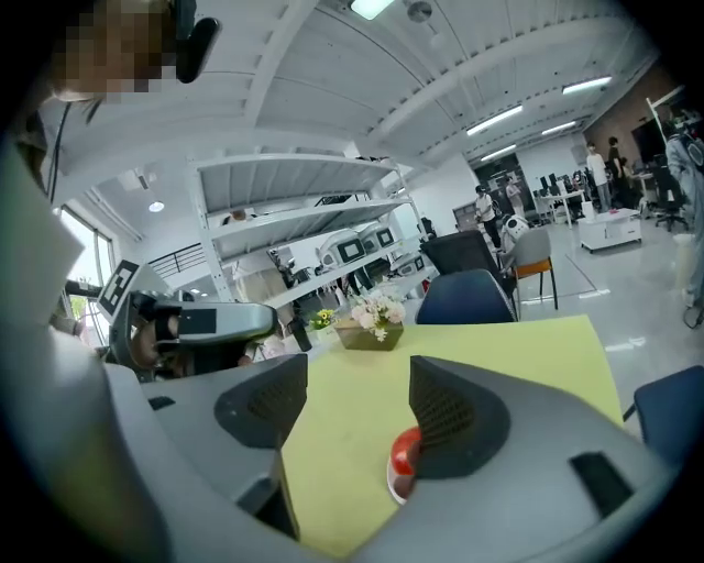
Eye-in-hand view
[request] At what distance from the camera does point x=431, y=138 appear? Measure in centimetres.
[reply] Around 285.2 centimetres.
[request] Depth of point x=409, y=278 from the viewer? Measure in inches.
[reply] Around 68.4 inches.
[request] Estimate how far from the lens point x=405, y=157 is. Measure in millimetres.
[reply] Around 3106 millimetres.
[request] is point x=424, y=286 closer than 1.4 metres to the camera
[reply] No.
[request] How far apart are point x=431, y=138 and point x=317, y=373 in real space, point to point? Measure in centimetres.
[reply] Around 450.3 centimetres.
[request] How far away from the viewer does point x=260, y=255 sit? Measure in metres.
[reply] Around 1.334 metres.
